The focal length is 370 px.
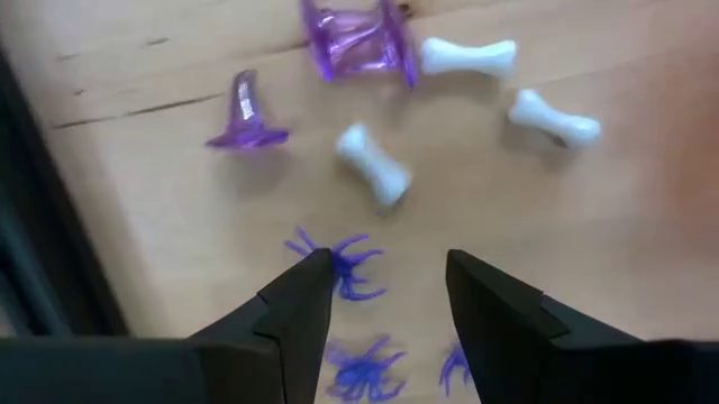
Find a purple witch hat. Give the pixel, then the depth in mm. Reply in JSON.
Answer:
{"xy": [246, 118], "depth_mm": 105}

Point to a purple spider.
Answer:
(340, 266)

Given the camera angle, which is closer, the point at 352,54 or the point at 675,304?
the point at 352,54

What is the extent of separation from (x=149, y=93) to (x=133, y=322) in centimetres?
8.0

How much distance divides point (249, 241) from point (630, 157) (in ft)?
0.389

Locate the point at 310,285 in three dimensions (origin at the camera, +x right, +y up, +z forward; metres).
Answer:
(-0.011, -0.017, 0.078)

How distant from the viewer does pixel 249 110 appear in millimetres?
105

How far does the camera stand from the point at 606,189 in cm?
10.9

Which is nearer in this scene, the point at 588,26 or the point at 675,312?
the point at 588,26

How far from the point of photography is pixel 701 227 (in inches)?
4.40

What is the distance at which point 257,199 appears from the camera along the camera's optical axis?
113 mm

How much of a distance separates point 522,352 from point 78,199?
0.433 feet

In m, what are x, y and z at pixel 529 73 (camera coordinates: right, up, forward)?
(0.046, 0.036, 0.100)

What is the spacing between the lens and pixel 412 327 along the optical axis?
0.410ft

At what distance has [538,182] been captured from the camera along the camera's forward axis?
0.109 m

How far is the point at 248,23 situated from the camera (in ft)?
0.322

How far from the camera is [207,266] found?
120 mm

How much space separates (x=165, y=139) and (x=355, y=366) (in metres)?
0.099
